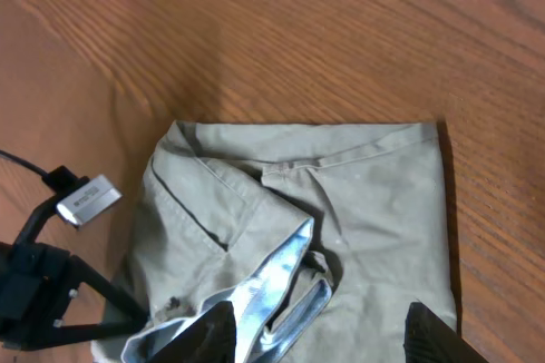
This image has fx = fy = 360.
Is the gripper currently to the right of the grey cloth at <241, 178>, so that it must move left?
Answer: Yes
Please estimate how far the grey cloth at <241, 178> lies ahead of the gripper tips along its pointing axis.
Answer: 7.8 in
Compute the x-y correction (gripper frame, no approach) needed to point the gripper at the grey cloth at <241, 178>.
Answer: 2.6 in to the left, then 1.3 in down
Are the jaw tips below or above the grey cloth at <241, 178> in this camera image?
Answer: Below
